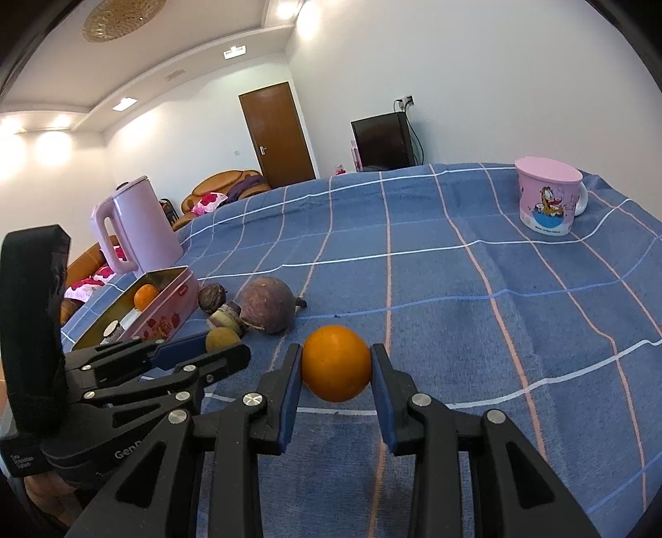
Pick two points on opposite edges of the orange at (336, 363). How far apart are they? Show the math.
Physical size ≈ 3.5 cm
Edges: (336, 325), (336, 402)
Size in the image = 402 − 325 = 77 px
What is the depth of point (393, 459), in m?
0.11
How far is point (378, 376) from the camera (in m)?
0.09
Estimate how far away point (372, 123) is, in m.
1.58
